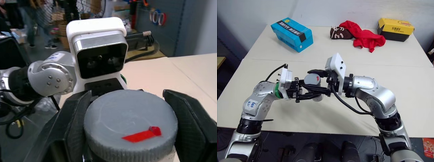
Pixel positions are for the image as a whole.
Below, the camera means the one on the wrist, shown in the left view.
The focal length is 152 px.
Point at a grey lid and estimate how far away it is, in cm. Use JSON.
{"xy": [131, 130], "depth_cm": 6.9}
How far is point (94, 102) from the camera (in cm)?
8.9
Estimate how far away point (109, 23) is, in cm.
12.7
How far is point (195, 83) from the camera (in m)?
0.462
